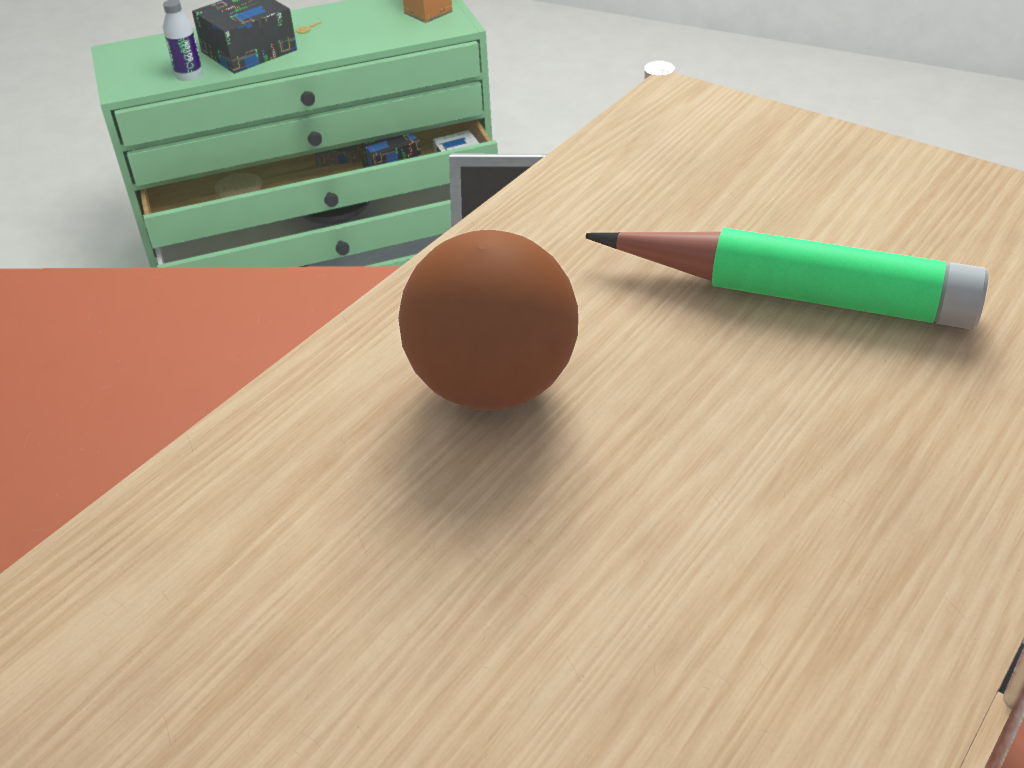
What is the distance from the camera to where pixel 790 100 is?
283.9cm

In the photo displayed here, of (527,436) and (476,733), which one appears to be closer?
(476,733)

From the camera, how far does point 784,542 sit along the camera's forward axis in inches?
9.82

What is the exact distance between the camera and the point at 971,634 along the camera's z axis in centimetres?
23.0

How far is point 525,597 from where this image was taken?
0.242 meters

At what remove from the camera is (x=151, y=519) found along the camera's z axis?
10.32 inches

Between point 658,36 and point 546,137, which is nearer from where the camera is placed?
point 546,137

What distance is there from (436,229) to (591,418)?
204.0cm

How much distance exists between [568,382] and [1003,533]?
10.6cm

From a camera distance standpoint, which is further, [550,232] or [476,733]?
[550,232]

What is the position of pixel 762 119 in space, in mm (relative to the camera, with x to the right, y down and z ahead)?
(83, -87, 384)

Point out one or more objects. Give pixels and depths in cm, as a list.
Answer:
- marker (817,272): 29.9 cm

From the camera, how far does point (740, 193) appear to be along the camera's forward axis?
351mm

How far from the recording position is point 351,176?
7.218 feet

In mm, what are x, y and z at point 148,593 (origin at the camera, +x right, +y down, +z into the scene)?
(-77, 45, 246)

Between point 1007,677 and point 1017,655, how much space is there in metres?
0.019

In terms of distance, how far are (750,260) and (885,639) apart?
0.112m

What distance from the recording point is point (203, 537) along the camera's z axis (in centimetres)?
25.8
